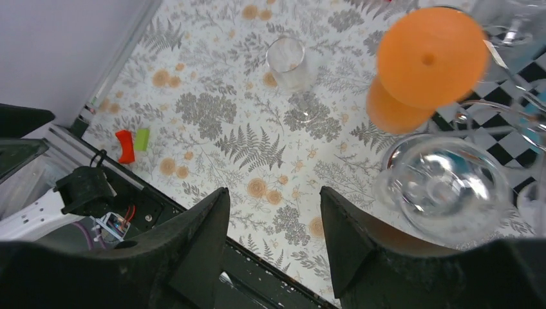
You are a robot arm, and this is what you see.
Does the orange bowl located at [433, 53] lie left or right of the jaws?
Confirmed: right.
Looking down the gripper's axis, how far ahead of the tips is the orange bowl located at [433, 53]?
11.1 cm.
